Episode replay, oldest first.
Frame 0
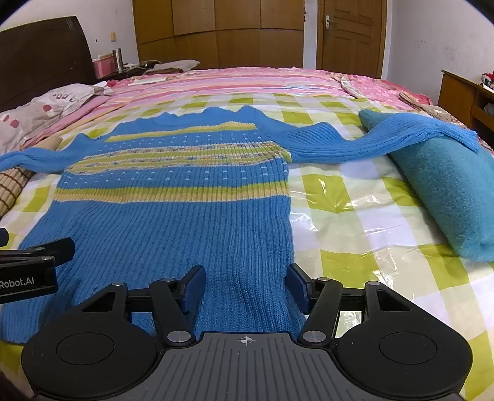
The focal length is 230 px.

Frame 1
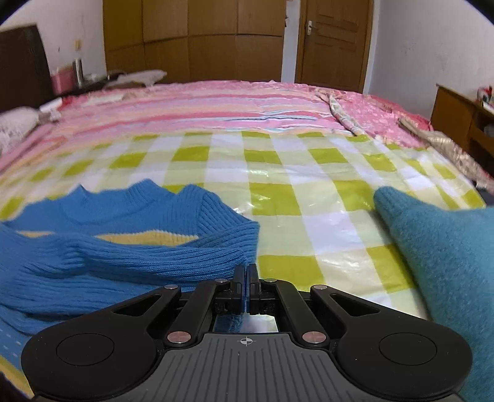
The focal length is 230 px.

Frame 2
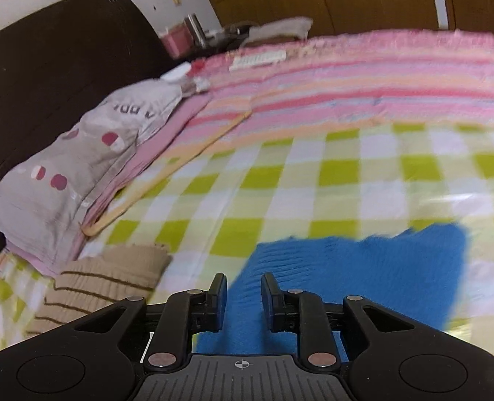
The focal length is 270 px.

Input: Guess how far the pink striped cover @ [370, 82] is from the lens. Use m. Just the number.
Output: 0.536
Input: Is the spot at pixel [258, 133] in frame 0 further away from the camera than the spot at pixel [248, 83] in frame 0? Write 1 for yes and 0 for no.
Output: 0
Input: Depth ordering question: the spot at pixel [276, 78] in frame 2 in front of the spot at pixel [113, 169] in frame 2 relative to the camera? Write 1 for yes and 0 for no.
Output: 0
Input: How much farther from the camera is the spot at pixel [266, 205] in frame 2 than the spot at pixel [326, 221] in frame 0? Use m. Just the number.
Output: 0.142
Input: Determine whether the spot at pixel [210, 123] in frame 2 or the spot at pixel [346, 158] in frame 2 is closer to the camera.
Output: spot at pixel [346, 158] in frame 2
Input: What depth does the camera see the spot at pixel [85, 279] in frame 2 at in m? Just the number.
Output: 0.326
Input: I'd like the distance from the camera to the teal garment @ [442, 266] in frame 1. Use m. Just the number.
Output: 0.145
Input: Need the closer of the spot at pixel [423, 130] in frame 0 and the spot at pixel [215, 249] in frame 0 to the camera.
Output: spot at pixel [215, 249] in frame 0
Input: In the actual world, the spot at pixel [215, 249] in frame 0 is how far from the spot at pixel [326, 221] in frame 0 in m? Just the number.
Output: 0.110
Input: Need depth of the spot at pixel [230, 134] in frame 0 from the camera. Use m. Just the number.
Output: 0.337
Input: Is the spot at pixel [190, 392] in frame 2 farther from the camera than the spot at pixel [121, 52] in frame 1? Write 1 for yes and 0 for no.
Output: 0
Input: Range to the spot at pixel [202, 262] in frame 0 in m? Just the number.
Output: 0.179
